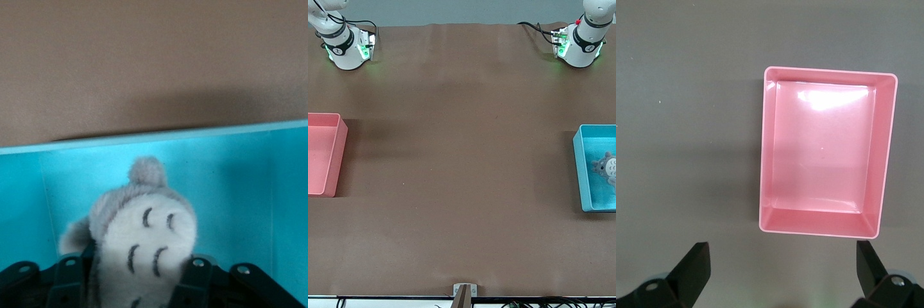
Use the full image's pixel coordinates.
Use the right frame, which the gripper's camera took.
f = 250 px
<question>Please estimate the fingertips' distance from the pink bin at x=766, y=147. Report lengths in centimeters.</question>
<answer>34.9</answer>
